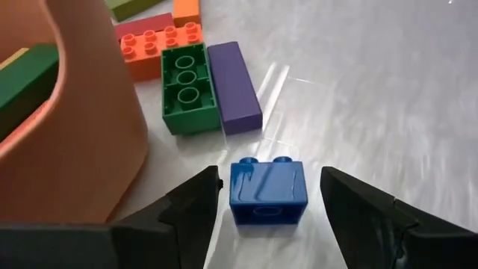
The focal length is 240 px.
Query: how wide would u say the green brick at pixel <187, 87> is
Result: 3.2 centimeters.
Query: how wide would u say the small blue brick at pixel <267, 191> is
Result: 3.3 centimeters.
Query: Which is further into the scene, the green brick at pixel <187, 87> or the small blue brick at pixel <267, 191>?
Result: The green brick.
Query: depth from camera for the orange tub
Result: 7.8 centimeters.
